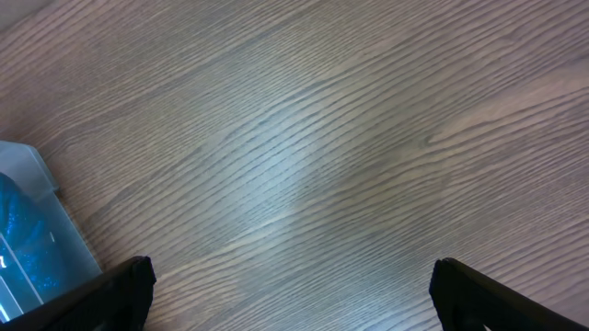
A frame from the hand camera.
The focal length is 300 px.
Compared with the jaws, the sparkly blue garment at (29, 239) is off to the left.
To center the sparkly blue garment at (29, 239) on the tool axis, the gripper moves 28.3 cm left and 13.5 cm down.
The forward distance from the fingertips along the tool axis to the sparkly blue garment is 18.2 cm.
